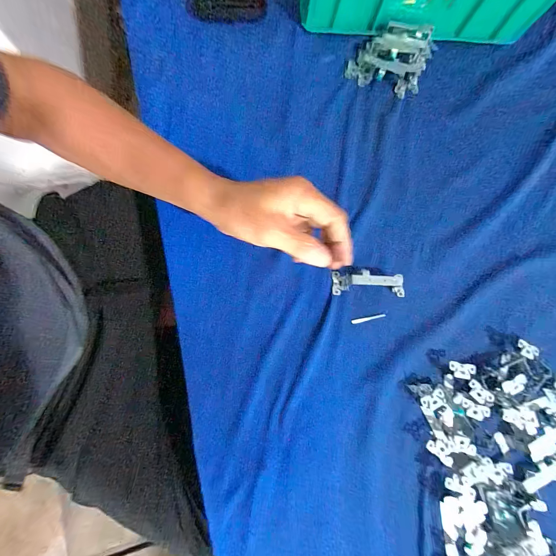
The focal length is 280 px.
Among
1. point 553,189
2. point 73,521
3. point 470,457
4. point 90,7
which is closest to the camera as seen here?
point 470,457

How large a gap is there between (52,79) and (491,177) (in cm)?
60.6

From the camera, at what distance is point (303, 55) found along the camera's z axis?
47.1 centimetres

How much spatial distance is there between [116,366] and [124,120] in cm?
36.0

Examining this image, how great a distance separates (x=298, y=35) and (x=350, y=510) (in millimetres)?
708

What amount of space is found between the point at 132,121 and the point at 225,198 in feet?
0.42

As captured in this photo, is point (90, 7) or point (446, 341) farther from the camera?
point (90, 7)

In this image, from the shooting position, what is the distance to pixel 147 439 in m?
0.42

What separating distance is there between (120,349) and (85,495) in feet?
0.66

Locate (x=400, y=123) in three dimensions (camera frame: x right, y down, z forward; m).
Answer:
(0.210, -0.265, 0.475)

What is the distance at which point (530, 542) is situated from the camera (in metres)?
0.32

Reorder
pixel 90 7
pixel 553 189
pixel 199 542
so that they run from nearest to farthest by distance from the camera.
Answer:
1. pixel 199 542
2. pixel 553 189
3. pixel 90 7

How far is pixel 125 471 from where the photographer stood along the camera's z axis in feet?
1.32

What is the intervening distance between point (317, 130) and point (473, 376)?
47.8cm

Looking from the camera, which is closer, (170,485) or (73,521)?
(170,485)

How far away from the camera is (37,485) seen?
830 millimetres

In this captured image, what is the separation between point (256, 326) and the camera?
1.321 feet

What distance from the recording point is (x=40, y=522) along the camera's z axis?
775mm

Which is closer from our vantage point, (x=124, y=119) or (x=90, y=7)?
(x=124, y=119)

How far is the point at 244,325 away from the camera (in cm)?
40.2

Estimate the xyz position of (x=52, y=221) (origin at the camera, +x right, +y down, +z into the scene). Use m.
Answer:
(-0.344, -0.086, 0.422)

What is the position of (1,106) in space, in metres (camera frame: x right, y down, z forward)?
(-0.243, -0.151, 0.243)

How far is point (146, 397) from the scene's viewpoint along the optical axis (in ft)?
1.47
